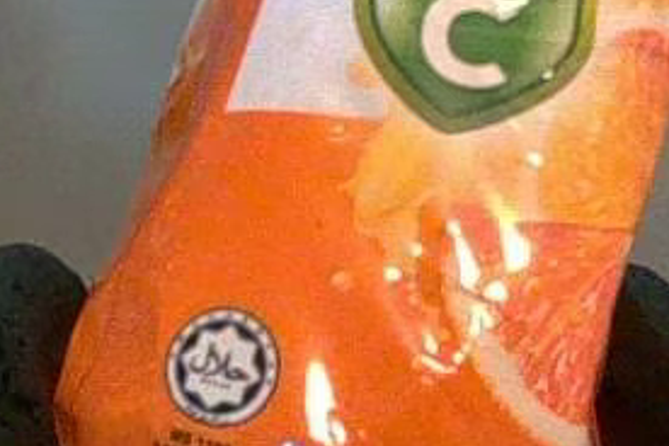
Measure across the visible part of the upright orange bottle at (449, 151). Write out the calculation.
True size ≈ 4.1 cm
Edge pixels: (168, 87), (645, 197)
Apparent size = √((645 - 168)² + (197 - 87)²) = 490 px
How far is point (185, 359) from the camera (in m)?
0.072
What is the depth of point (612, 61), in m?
0.076
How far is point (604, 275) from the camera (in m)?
0.074
